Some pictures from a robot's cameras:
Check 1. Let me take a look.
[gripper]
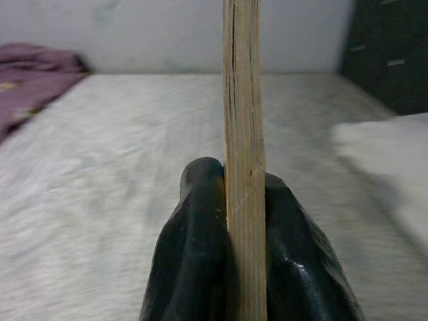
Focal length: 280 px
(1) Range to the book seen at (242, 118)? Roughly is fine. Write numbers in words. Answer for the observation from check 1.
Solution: seven centimetres
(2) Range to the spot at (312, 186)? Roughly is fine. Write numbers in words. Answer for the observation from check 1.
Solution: sixty-seven centimetres
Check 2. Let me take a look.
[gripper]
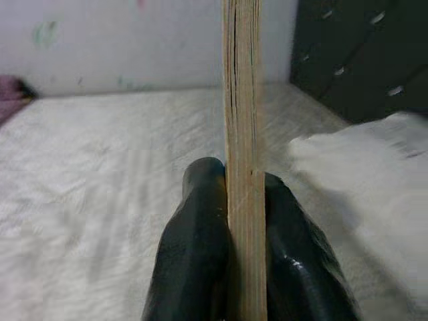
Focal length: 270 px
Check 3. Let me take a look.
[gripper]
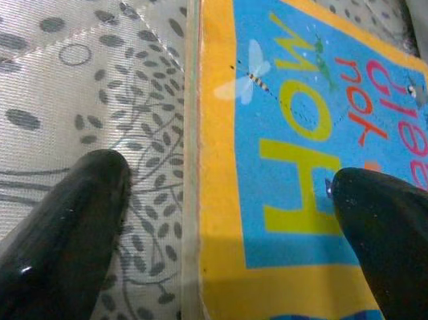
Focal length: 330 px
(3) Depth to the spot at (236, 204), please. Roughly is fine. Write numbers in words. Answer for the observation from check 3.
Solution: ten centimetres
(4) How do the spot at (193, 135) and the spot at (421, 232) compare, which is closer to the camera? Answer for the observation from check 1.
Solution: the spot at (421, 232)
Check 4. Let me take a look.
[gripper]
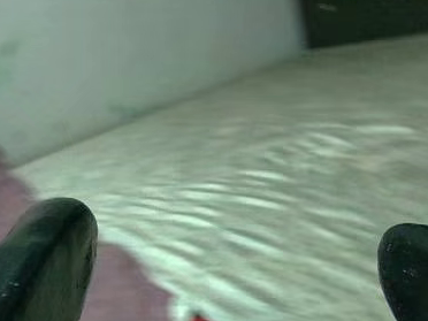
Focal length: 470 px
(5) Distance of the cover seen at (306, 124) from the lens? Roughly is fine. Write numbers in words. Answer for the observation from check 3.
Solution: thirteen centimetres
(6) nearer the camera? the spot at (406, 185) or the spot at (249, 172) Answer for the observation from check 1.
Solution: the spot at (249, 172)
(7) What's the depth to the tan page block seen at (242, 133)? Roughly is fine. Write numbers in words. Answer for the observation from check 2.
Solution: seven centimetres
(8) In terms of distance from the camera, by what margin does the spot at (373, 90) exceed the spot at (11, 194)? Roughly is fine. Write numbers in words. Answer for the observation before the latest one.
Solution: nine centimetres
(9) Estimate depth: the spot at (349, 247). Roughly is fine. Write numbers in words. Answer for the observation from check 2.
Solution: fifty-three centimetres
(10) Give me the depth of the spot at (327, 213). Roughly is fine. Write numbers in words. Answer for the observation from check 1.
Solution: fifty-nine centimetres
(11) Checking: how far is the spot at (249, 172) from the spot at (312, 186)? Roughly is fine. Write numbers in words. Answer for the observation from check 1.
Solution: sixty-four centimetres
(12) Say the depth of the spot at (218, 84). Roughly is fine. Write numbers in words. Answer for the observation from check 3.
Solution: twelve centimetres
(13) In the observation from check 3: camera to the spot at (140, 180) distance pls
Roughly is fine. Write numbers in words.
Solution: ten centimetres
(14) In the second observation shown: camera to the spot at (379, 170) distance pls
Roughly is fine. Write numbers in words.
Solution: fifty-one centimetres
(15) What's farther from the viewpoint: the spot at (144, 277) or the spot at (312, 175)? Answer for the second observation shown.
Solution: the spot at (312, 175)
